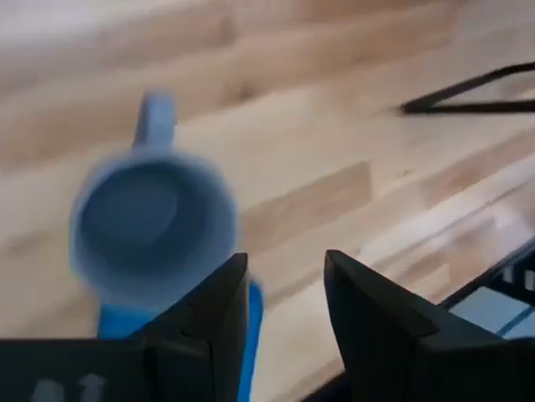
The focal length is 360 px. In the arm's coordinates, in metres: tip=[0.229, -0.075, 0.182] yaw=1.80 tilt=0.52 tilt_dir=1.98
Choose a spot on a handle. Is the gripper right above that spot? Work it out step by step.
Handle: at (157, 111)
Spot straight below the gripper: (144, 175)
Offset right in the picture ≈ -0.007 m, ignoring height (the point only appears right of the landing spot because of the viewpoint)
Offset up in the picture ≈ 0.046 m
Picture right, in the arm's axes = (cos(yaw), sin(yaw)) = (cos(1.80), sin(1.80)) = (-0.227, 0.974)
Picture up, in the arm's axes = (-sin(yaw), cos(yaw)) = (-0.974, -0.227)
Move = offset right · picture right + offset up · picture up = -0.007 · (-0.227, 0.974) + 0.046 · (-0.974, -0.227) = (-0.043, -0.017) m
Target = tip + move = (0.229, -0.075) + (-0.043, -0.017) = (0.186, -0.092) m
Length of the move = √((-0.043)² + (-0.017)²) = 0.046 m
Lined up (within 0.02 m)? 0.046 ≥ 0.02, so no
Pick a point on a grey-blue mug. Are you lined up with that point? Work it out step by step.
Grey-blue mug: at (155, 216)
Spot straight below the gripper: (144, 175)
Offset right in the picture ≈ 0.006 m
Offset up in the picture ≈ -0.032 m
Picture right, in the arm's axes = (cos(yaw), sin(yaw)) = (cos(1.80), sin(1.80)) = (-0.227, 0.974)
Picture up, in the arm's axes = (-sin(yaw), cos(yaw)) = (-0.974, -0.227)
Move = offset right · picture right + offset up · picture up = 0.006 · (-0.227, 0.974) + (-0.032) · (-0.974, -0.227) = (0.030, 0.013) m
Target = tip + move = (0.229, -0.075) + (0.030, 0.013) = (0.259, -0.062) m
Length of the move = √(0.030² + 0.013²) = 0.033 m
Lined up (within 0.02 m)? 0.033 ≥ 0.02, so no
